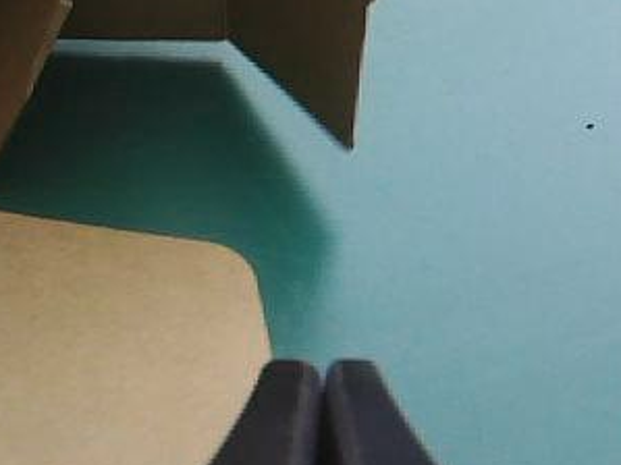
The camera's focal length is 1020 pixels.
1. Need depth of the spot at pixel (73, 86) from the camera.
Around 412 mm
2. Need depth of the spot at pixel (399, 279) from the camera.
Around 359 mm
3. Need depth of the spot at pixel (522, 3) from the camera.
Around 497 mm
